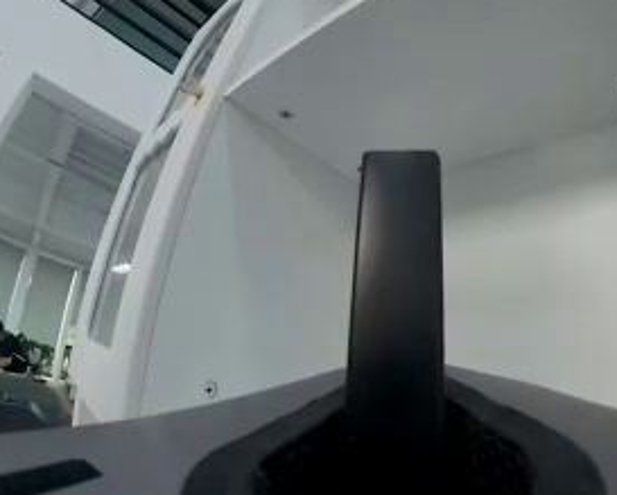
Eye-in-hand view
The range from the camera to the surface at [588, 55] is 18.2 centimetres.
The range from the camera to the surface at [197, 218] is 30.9 centimetres.
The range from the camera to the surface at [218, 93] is 33.4 centimetres.
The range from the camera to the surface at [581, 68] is 19.7 centimetres.
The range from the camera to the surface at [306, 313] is 37.7 centimetres.
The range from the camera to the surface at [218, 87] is 33.6 centimetres.
